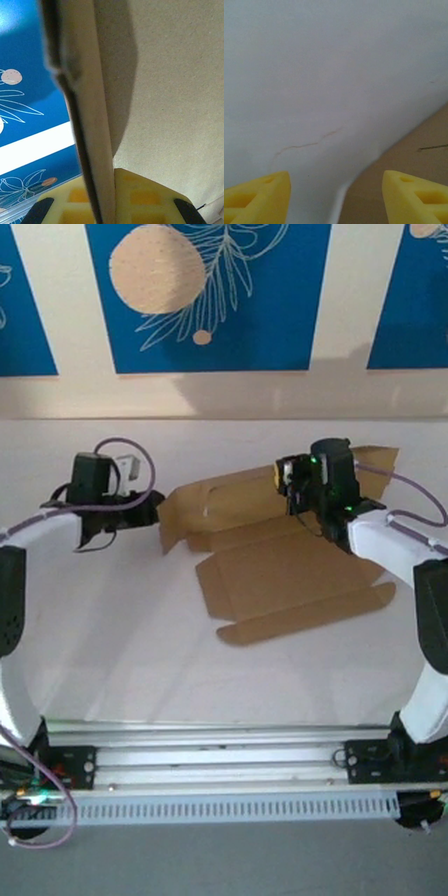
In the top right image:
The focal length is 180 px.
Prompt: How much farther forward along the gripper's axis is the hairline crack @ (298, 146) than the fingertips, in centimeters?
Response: approximately 6.7 centimeters

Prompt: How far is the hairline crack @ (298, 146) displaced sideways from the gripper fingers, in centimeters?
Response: left: 3.4 centimeters

